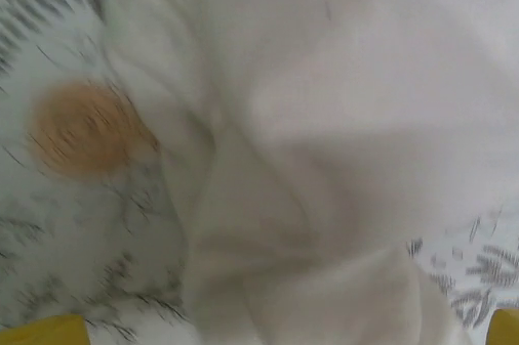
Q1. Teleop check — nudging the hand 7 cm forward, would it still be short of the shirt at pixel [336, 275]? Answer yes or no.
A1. No

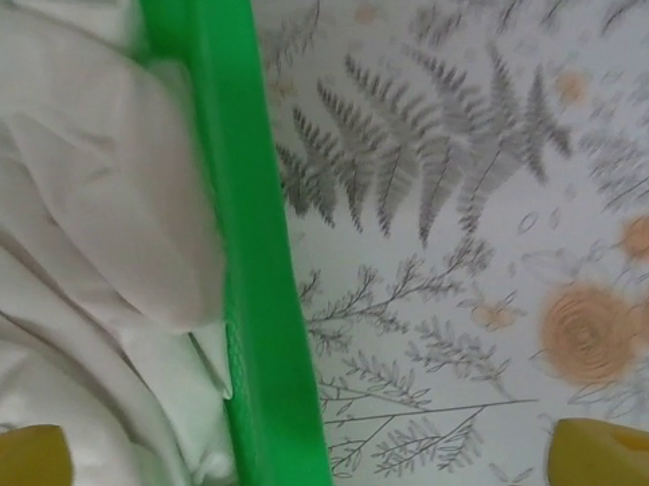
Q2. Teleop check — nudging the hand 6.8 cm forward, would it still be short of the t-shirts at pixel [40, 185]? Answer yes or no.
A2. Yes

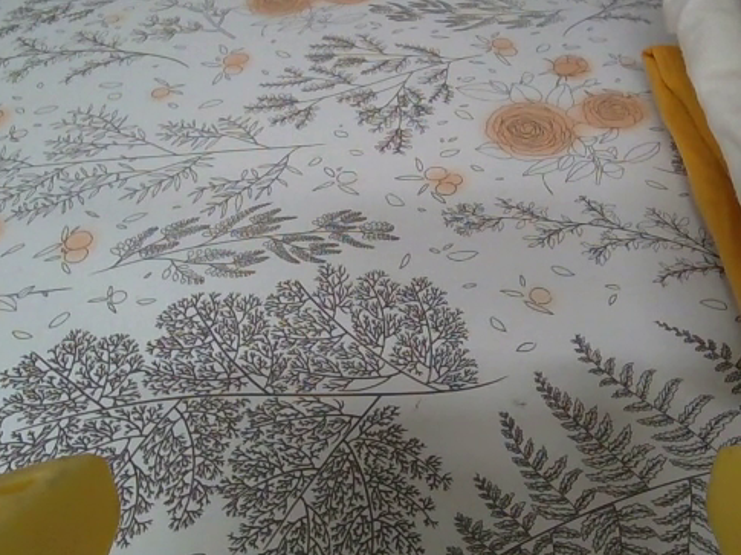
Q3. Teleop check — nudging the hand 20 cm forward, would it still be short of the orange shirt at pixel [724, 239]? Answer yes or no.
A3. No

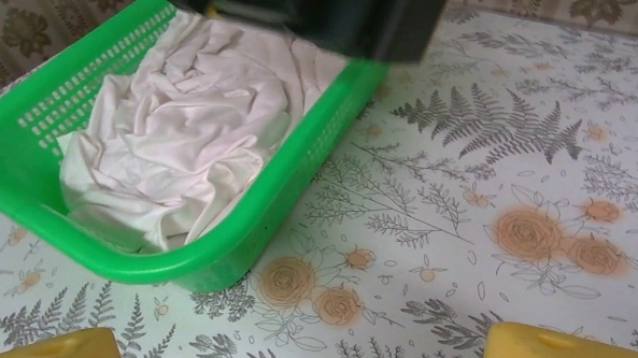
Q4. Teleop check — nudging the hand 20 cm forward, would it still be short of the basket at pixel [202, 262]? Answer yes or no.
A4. No

